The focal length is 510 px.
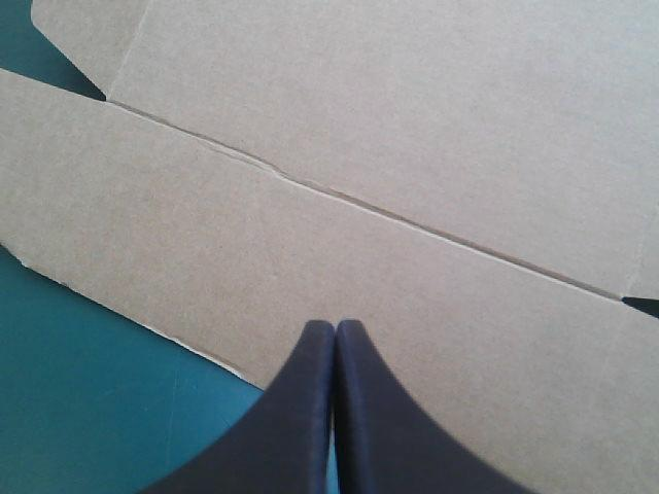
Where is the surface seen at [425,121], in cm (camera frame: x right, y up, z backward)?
(5.5, 5.7, -28.9)

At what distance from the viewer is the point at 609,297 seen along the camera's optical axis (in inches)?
9.31

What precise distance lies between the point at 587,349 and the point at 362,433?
0.19 meters

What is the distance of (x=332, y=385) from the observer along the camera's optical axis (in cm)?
9.9

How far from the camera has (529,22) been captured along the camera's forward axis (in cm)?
31.7

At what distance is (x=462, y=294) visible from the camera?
0.24 m

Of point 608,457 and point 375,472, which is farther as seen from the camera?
point 608,457

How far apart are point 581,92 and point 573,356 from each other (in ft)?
0.49

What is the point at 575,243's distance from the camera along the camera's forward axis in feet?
0.82

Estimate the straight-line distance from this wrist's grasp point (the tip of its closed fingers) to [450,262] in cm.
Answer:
14.2

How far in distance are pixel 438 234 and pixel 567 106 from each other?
0.11 metres

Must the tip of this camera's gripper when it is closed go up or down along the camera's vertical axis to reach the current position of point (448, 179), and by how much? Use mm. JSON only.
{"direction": "up", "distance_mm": 55}

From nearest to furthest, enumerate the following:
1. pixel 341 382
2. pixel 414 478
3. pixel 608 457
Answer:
pixel 414 478, pixel 341 382, pixel 608 457

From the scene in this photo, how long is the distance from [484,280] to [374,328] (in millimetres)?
58

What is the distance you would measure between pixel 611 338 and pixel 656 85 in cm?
15.1

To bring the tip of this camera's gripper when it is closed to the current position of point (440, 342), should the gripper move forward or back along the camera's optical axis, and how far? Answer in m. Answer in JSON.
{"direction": "forward", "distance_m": 0.113}

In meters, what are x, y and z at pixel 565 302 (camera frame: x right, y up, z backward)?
(0.110, -0.037, -0.237)

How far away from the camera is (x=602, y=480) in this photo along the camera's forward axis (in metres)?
0.20

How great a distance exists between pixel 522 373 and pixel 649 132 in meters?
0.15

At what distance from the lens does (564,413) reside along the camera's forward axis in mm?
217

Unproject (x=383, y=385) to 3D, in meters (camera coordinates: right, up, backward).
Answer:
(0.010, -0.028, -0.089)

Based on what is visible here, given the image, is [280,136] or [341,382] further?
[280,136]

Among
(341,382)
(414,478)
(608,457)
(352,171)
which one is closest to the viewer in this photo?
(414,478)

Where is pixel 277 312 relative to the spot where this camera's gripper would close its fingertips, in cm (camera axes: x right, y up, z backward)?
(-2.6, -1.2, -12.7)

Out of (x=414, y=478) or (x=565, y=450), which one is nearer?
(x=414, y=478)

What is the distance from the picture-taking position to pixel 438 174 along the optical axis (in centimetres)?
27.4

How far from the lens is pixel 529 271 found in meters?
0.24
